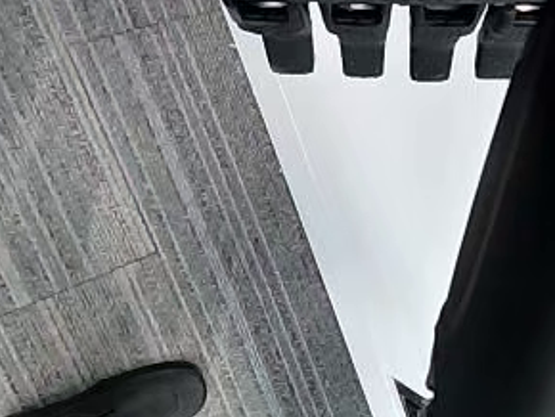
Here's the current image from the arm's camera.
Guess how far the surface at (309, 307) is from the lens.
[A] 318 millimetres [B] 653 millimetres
B
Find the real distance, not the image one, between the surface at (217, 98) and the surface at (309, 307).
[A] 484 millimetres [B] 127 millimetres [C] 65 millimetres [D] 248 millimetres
D
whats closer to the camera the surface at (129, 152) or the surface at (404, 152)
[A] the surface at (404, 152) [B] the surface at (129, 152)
A
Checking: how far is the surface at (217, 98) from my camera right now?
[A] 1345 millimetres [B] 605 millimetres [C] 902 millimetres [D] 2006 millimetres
B
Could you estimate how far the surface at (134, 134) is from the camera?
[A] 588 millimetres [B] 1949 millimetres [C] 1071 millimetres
A
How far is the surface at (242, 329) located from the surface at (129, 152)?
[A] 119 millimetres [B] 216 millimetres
B
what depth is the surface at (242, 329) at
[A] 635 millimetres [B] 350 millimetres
A
